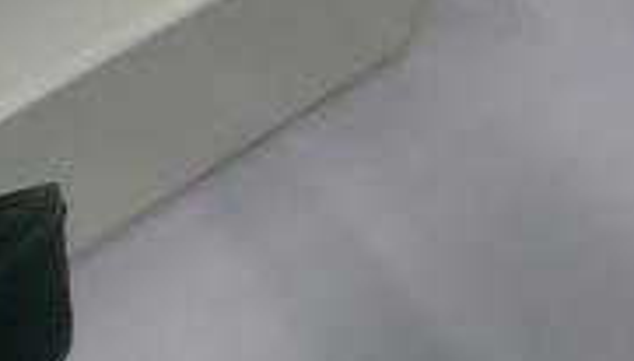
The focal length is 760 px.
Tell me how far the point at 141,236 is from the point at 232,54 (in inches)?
3.44

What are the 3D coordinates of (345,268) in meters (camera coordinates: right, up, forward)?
(0.011, -0.033, 0.288)

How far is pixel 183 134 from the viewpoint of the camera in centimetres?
27.6

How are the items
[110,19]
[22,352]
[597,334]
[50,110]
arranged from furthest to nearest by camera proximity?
[110,19] > [597,334] > [50,110] > [22,352]

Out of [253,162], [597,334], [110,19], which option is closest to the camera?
[597,334]

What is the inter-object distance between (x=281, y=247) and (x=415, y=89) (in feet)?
0.299

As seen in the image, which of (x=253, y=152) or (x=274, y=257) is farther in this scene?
(x=253, y=152)

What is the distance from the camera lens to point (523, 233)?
0.952 ft

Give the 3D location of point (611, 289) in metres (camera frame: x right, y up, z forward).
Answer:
(0.107, -0.039, 0.277)

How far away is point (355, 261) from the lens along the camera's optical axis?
0.289m

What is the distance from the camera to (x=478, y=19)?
1.127ft

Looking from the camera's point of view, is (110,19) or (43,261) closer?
(43,261)

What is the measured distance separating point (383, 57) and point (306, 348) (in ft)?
0.422

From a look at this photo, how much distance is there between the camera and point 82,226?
0.279 m

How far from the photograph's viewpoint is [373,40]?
309 millimetres

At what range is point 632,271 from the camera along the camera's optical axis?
0.280 meters

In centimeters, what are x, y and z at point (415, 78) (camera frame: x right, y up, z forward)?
(4.2, 4.4, 33.0)

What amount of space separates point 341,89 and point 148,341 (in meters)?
0.132

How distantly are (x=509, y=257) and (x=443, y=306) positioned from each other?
32 mm

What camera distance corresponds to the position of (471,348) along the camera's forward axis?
269mm

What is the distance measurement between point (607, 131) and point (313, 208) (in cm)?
12.4

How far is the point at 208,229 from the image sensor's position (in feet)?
0.986

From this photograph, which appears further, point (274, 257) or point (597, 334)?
point (274, 257)
